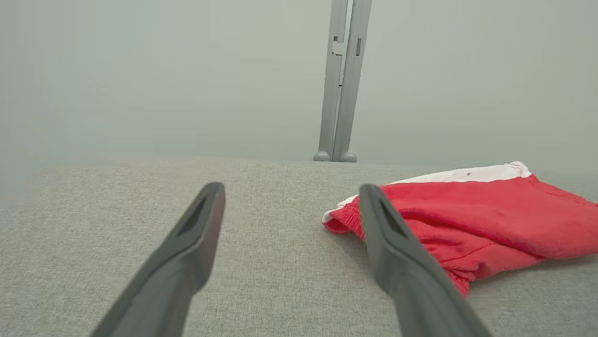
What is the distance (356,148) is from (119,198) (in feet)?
1.88

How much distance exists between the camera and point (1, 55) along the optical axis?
2.129 ft

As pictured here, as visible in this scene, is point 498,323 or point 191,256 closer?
point 191,256

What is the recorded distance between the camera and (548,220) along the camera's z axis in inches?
11.38

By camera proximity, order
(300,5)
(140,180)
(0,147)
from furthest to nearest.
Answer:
(0,147)
(300,5)
(140,180)

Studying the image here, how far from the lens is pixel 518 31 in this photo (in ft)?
2.28

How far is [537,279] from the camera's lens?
0.914 ft

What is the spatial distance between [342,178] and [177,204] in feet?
0.67

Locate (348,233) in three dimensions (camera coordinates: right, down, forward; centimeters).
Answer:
(4.8, 6.3, 31.7)

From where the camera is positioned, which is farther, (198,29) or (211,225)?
(198,29)

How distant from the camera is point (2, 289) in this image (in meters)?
0.24

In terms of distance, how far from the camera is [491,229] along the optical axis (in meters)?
0.26

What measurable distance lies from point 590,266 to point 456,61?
0.54 m

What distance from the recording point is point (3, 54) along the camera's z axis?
0.65 metres

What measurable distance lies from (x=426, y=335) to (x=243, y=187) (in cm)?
33.2

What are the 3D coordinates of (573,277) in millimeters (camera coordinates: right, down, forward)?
(238, 95, 283)

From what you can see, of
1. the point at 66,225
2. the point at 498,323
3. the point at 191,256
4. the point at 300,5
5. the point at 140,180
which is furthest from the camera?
the point at 300,5

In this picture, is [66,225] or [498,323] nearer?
[498,323]

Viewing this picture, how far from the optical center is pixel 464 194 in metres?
0.33

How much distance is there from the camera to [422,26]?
26.87 inches

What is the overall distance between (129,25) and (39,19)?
0.19 meters

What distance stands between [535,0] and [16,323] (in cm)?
93.5

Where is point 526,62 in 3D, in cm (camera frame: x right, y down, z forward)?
(49.6, -23.1, 72.7)
